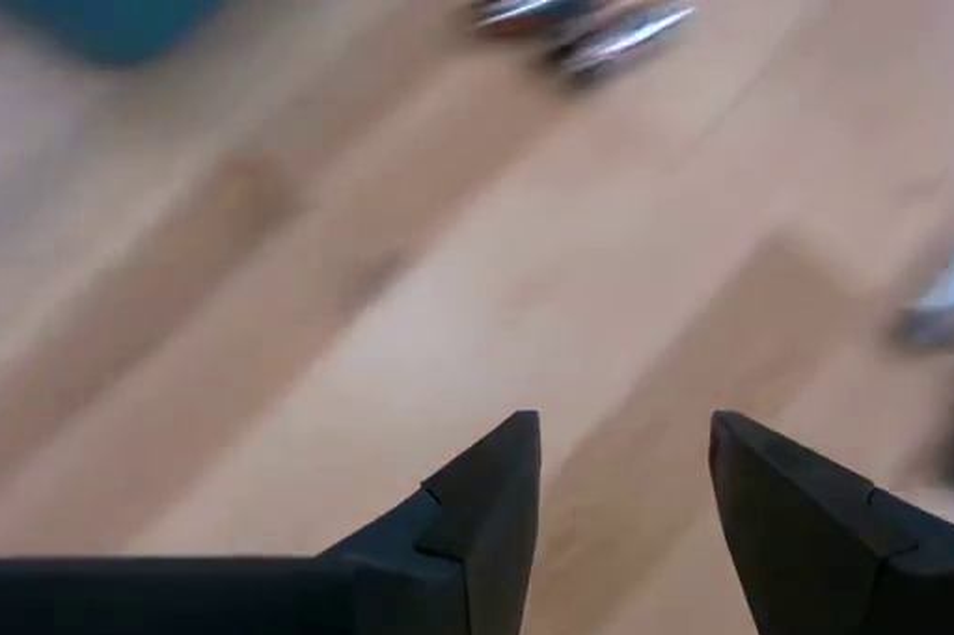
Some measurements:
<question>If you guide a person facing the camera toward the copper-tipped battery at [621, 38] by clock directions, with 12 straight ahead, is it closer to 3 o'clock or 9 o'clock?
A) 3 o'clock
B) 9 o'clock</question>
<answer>B</answer>
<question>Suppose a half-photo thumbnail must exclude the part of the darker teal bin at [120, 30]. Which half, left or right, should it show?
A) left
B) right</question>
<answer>B</answer>
